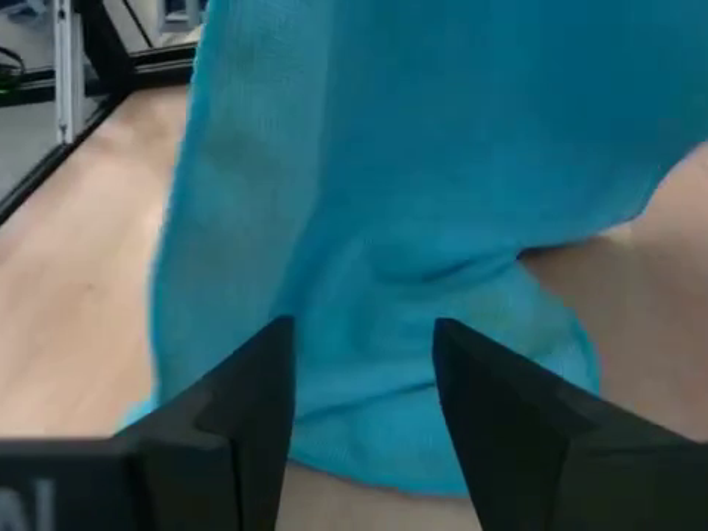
Would you say point <148, 257> or point <511, 247> is farther from the camera?

Point <148, 257>.

Which would the camera see as farther away: point <437, 453> or point <629, 309>?

Point <629, 309>.

Farther one, point <160, 208> or point <149, 368>?

Point <160, 208>.

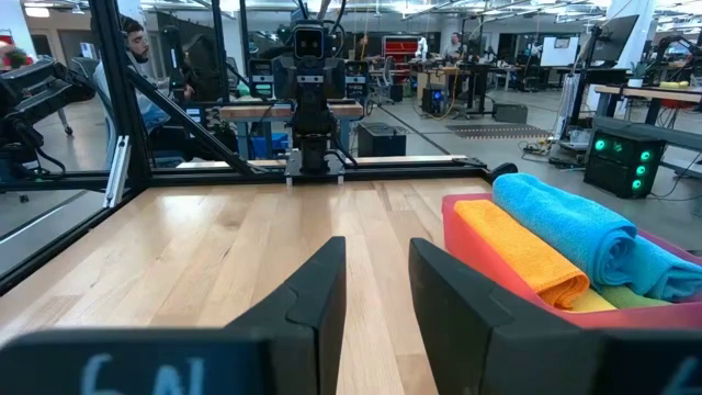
Would you say point <167, 255> or point <248, 98> is farther from the camera?

Point <248, 98>.

Which would the camera see as farther away: point <180, 263> or point <576, 224>?

Point <180, 263>.

Farther one, point <538, 97> or point <649, 184>?

Point <538, 97>.

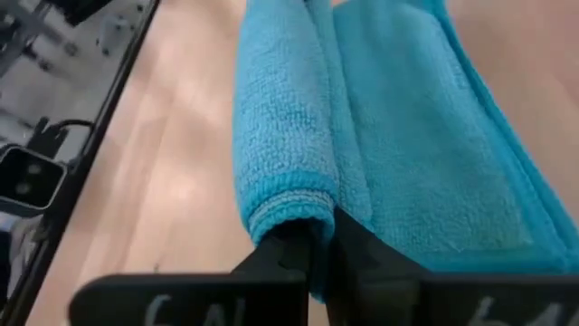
Would you say point <305, 188> or point <147, 14> is farther from the camera?

Point <147, 14>.

Which would the camera see as farther away: point <84, 201> or point <496, 62>?

Point <84, 201>.

Farther one, point <314, 191> or point <449, 55>?

Point <449, 55>.

